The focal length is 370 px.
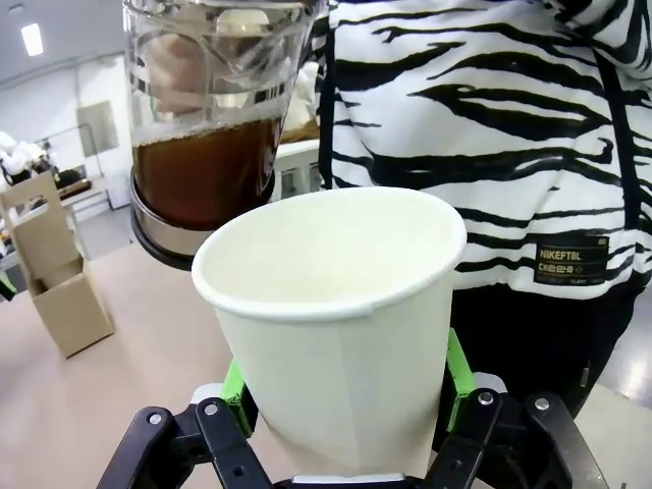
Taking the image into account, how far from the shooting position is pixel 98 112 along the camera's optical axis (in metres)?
4.91

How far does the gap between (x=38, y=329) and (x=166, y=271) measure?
24.8 centimetres

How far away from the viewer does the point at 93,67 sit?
4638 millimetres

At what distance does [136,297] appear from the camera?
509mm

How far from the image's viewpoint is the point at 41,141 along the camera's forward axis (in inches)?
171.17

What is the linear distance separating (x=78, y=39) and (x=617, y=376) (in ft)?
19.42

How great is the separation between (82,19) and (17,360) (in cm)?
434.3

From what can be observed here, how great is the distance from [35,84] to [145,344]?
6255 mm

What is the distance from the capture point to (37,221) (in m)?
0.39

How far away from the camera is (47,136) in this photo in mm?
4409

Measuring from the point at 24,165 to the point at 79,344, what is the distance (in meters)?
1.82

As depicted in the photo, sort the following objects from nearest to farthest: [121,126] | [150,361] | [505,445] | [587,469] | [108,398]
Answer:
[587,469], [505,445], [108,398], [150,361], [121,126]

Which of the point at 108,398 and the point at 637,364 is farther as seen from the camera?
the point at 637,364

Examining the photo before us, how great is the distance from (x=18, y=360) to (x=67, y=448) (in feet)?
0.80

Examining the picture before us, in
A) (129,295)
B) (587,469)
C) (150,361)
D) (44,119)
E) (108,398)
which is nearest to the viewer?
(587,469)

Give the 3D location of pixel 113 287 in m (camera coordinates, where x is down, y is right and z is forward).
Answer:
(0.059, -0.357, 0.552)

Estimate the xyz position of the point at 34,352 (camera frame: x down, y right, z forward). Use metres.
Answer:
(0.143, -0.418, 0.398)

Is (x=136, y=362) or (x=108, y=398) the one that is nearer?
(x=108, y=398)

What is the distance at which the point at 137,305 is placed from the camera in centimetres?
48.8

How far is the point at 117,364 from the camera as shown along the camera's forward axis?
1.195 ft

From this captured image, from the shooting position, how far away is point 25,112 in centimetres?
404.9

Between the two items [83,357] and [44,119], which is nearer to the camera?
[83,357]

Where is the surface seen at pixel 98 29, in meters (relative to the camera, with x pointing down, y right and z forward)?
(-2.802, -2.859, 3.399)
